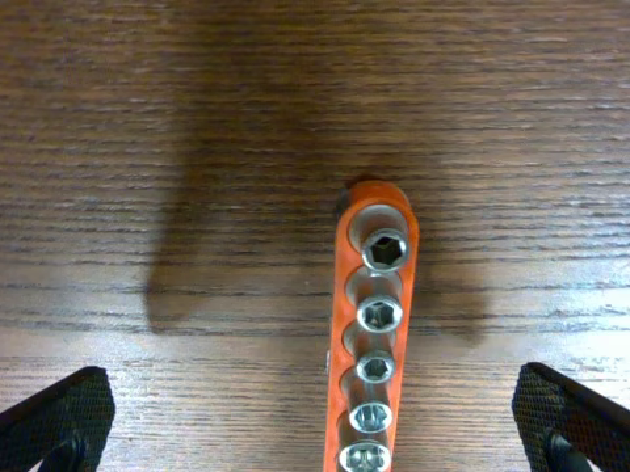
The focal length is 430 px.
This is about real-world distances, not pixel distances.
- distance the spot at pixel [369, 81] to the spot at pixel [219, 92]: 30 mm
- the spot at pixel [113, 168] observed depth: 91 mm
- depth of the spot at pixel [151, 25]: 80 mm
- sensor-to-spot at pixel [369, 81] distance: 83 mm
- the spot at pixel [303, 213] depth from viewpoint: 94 mm
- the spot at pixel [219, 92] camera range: 85 mm
